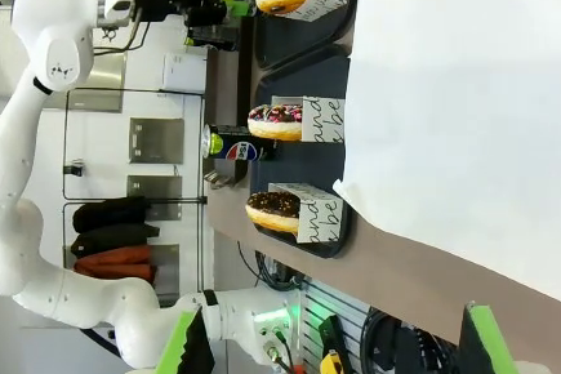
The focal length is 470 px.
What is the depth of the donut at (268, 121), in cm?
57.3
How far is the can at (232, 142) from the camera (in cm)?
74.9
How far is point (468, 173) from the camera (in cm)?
35.4
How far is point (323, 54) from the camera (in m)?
0.60
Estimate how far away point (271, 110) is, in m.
0.57
